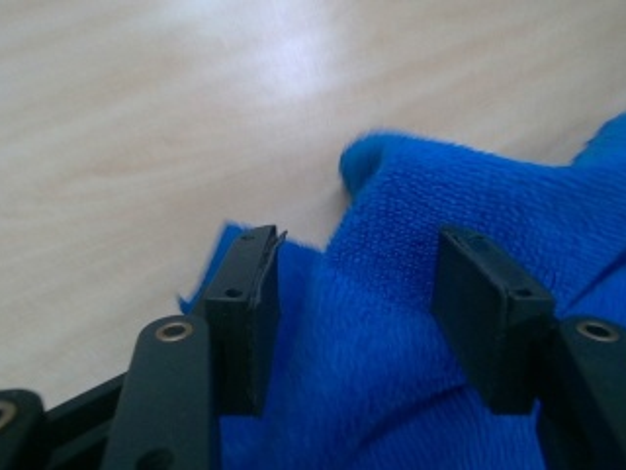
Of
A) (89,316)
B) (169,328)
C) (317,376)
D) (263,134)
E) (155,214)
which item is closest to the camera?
(169,328)

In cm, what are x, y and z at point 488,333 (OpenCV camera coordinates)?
(3.2, 1.8, 7.6)

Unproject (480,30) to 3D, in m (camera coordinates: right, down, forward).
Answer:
(0.093, -0.114, 0.235)

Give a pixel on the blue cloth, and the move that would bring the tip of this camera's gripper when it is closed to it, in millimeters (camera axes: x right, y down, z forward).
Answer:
(486, 206), offset (38, -15, 4)

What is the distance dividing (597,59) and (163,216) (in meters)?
0.234

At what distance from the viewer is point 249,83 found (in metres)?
0.203

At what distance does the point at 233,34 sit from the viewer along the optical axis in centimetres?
22.4

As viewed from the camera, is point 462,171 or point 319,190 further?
point 319,190

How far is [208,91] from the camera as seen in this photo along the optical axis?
199 millimetres

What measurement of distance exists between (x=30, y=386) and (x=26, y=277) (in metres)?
0.039

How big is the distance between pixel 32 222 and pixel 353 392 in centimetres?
13.1

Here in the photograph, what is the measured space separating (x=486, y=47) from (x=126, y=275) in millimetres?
210

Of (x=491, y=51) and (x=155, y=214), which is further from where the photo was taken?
(x=491, y=51)

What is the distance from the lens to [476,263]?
83mm

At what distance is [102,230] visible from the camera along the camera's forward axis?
0.513 ft

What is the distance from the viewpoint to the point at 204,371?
2.30 inches

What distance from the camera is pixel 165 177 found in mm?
170

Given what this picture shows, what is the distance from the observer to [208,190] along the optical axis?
0.168 m
